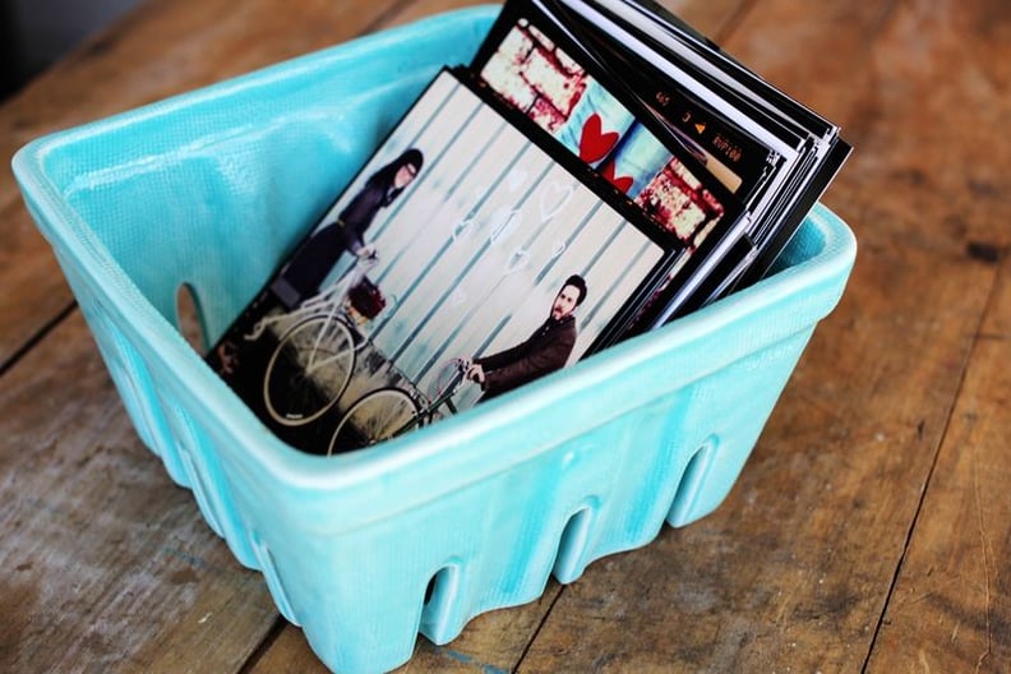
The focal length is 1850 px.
**Between the spot at (951,27) and the vertical slot on basket at pixel (692,483), what's the distance? Give it in millimeters.**
235

**Using depth, how far is the spot at (315,215) from the spot at (932,345)? Give it in millimeters.**
145

**what depth is the vertical slot on basket at pixel (692,483) at
Give it in millimeters.**
371

**Distance of the spot at (951,27) from the lens? Give it in millimeters.**
549

**please estimate depth for the spot at (932,345)
Give it in millimeters.**
430

**What's the z-distance of the spot at (315,215) from the camera? Give it in millimeters.**
409

**Need depth of the spot at (269,273) from the camera. Give it in millimeters.**
408

